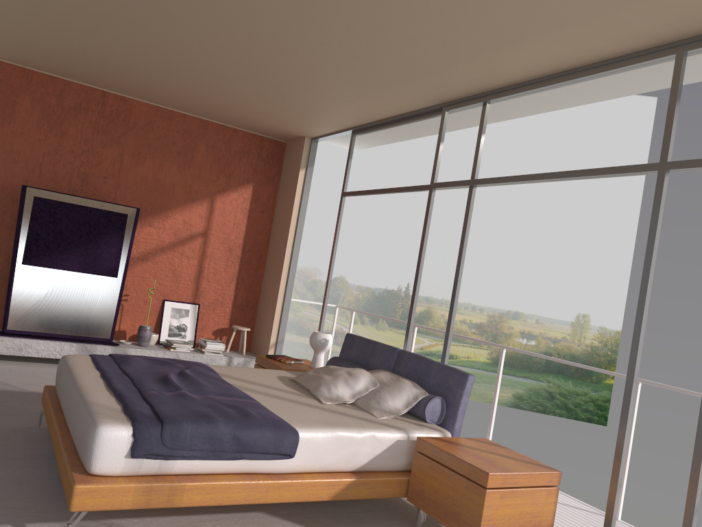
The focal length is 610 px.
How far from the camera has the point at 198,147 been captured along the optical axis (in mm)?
7682

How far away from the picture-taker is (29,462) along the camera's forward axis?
147 inches

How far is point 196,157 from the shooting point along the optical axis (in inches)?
302

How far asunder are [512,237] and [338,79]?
19595 mm

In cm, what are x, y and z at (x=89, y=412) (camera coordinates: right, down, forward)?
(-132, 75, 308)

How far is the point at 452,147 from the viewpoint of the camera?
24.4m

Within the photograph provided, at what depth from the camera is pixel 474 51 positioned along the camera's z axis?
4264 millimetres

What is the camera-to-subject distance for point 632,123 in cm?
2340

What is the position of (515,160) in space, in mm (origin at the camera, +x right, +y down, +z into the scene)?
(6506, -4071, 23990)

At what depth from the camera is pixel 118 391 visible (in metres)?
3.42

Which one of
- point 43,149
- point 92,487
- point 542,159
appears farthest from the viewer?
point 542,159

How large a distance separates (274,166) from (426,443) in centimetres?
540

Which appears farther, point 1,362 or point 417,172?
point 417,172

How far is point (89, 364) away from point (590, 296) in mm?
22032

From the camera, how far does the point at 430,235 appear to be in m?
24.3

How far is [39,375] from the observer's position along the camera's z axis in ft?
19.7

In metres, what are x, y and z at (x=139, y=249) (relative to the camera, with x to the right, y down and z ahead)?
(-2.57, -0.17, 7.39)

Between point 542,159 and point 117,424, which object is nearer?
point 117,424

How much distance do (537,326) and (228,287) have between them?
1799 centimetres

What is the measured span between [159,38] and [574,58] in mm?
3304

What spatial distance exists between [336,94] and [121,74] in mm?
2360

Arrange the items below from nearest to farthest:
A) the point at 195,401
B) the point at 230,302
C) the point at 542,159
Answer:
the point at 195,401, the point at 230,302, the point at 542,159

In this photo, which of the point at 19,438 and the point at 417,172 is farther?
the point at 417,172
